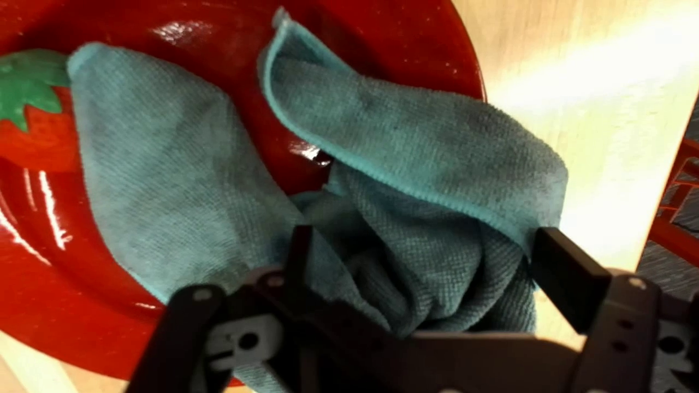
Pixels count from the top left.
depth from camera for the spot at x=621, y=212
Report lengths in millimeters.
approximately 264 mm
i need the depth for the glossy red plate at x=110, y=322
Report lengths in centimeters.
approximately 22.6 cm
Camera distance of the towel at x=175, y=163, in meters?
approximately 0.162 m
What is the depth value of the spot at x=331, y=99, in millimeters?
approximately 164 mm
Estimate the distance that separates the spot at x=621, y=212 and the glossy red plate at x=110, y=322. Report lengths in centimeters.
approximately 32.2 cm
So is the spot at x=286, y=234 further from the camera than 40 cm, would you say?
no
